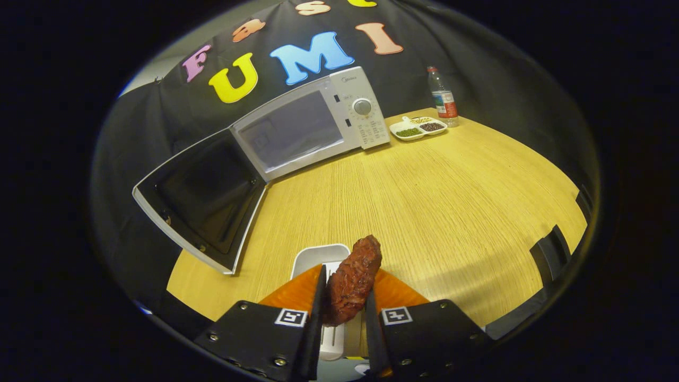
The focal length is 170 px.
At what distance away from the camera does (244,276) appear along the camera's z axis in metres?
0.25

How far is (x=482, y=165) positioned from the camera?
9.37 inches

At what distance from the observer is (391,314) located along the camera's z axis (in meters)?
0.06

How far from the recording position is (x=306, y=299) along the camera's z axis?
0.09 meters

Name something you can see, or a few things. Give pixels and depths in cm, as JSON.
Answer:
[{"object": "white microwave", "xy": [318, 122], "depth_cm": 39.3}, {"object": "white divided dish", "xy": [415, 132], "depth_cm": 41.1}, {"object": "plastic bottle", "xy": [442, 96], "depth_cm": 33.0}, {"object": "white tray", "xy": [313, 257], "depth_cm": 20.9}]

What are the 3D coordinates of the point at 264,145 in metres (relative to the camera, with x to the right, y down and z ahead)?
(-0.219, -0.167, 0.422)

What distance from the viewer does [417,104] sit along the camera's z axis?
2.179 feet

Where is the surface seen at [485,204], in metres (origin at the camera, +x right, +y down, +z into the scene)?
(0.198, 0.010, 0.186)

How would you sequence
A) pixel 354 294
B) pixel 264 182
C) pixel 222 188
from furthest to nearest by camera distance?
1. pixel 264 182
2. pixel 222 188
3. pixel 354 294

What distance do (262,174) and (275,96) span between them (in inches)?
21.08

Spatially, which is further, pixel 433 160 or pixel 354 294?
pixel 433 160

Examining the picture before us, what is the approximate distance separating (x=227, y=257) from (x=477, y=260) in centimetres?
38.3

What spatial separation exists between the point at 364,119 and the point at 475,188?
0.944 ft

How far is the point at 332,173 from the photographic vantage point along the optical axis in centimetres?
41.9

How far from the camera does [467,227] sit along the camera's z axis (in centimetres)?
17.9

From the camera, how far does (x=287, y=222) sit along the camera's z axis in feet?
1.09

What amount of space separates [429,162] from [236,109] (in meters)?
0.93

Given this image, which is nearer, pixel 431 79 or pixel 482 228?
pixel 482 228
